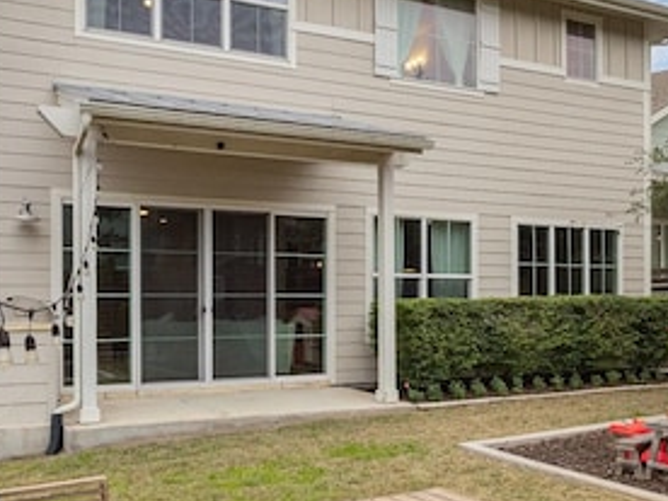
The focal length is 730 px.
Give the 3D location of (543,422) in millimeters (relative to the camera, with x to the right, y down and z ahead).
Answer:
(2412, 2020, 8472)

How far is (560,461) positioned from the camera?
6564mm

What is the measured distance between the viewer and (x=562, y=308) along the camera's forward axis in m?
10.9

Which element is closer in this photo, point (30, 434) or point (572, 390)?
point (30, 434)

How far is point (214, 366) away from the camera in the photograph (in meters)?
9.56

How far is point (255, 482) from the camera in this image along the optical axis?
5.83 meters

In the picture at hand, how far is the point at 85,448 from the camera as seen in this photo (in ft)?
23.2

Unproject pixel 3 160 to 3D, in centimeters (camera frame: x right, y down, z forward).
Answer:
(-382, -101, 838)

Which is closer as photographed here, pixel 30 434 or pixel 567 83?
pixel 30 434

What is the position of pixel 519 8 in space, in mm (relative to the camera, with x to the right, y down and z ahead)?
(2903, -3771, 12287)

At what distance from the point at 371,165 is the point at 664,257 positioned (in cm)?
1137

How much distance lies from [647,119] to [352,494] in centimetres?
1037

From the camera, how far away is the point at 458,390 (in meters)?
9.90

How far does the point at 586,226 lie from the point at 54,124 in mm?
8660

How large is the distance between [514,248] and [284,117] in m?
4.68

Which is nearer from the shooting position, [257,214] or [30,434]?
[30,434]

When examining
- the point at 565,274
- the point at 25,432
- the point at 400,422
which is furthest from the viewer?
the point at 565,274

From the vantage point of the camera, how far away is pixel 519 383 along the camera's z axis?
34.5 feet

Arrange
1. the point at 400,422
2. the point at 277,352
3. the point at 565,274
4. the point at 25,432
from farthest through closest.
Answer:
the point at 565,274
the point at 277,352
the point at 400,422
the point at 25,432

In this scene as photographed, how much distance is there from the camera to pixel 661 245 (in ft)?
60.0

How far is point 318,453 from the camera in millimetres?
6887

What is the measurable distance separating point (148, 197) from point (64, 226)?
110 cm

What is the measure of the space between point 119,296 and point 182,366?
1.24 metres
